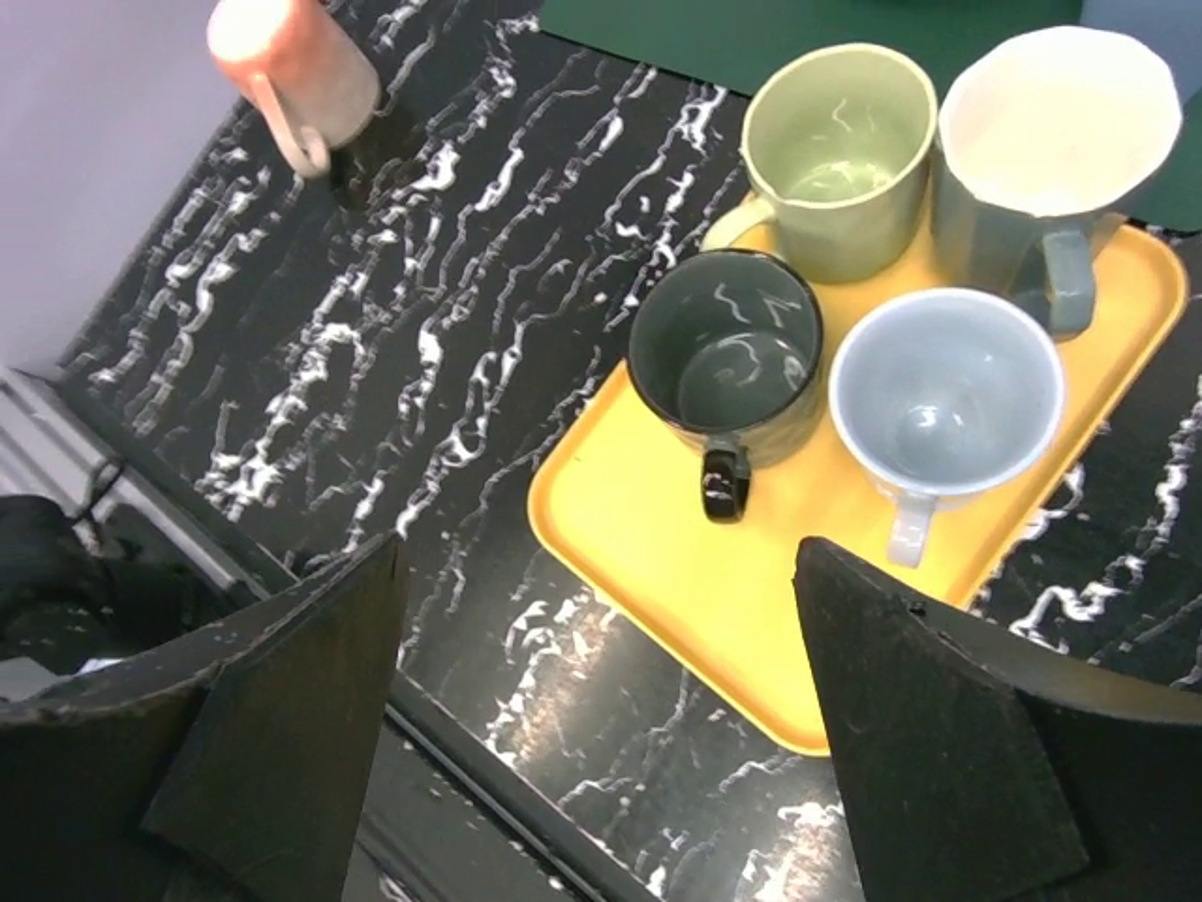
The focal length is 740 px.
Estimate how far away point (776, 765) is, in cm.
35.9
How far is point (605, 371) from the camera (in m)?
0.444
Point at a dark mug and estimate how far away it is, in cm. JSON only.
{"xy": [727, 329], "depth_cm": 40.2}
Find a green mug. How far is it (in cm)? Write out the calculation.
Location: (840, 126)
Opposite edges: (743, 133), (925, 185)
Size in the image = √((925 - 743)² + (185 - 133)²) = 189 px
Physical size ≈ 8.8 cm
Depth = focal length · physical size / size in the image = 740 · 8.8 / 189 = 34.5 cm
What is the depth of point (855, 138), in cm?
37.8
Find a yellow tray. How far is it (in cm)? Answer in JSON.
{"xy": [615, 506], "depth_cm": 41.7}
